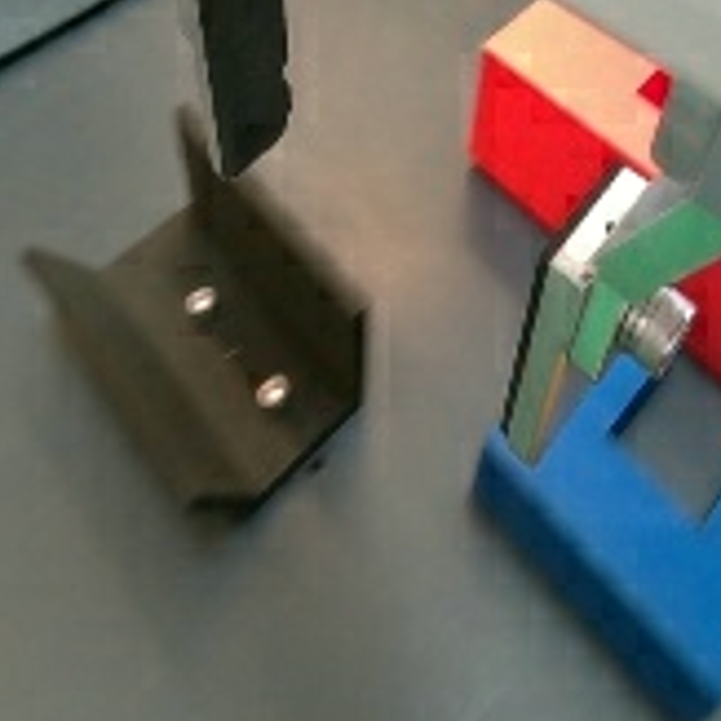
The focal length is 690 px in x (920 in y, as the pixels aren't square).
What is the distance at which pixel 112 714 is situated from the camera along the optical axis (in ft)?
0.765

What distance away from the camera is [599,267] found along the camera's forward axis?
4.29 inches

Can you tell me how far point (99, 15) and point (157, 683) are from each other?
316 millimetres

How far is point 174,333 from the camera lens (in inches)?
11.92

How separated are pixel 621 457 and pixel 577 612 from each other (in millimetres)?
46

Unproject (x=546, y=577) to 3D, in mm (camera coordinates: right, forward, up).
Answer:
(70, 261, -62)

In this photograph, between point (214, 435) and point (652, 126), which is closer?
point (214, 435)

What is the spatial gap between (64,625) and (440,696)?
13.8cm

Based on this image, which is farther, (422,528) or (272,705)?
(422,528)

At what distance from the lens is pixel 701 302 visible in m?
0.294

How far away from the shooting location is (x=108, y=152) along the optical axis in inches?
14.37

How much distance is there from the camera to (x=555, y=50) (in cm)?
32.3

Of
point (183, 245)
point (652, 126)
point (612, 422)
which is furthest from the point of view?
point (183, 245)

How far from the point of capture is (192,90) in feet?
1.282

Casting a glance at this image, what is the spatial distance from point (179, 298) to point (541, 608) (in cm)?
18.4

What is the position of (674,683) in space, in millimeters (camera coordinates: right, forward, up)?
(105, 228, -81)

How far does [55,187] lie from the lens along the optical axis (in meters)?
0.353

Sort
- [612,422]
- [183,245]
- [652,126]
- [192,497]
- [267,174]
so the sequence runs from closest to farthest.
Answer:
[192,497] → [612,422] → [652,126] → [183,245] → [267,174]

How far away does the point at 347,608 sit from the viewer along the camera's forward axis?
0.832ft

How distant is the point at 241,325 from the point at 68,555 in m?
0.102

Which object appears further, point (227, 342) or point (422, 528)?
point (227, 342)

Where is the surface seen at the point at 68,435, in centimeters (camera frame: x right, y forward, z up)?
(-12.3, 28.5, -2.4)

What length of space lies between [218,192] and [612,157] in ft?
0.556
